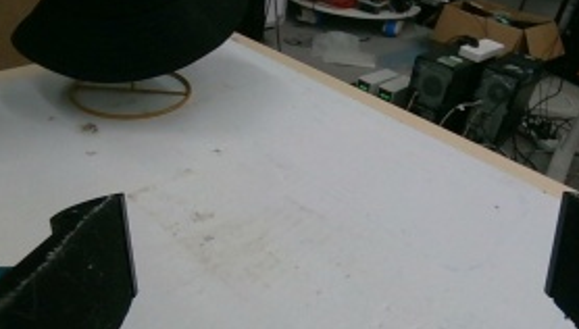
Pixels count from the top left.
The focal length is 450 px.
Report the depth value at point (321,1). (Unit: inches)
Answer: 122.3
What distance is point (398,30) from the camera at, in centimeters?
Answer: 314.4
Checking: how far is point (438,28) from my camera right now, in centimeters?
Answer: 286.2
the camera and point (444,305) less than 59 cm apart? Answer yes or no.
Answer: yes
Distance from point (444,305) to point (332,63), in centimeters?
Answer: 231.5
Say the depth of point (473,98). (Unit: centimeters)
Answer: 181.1
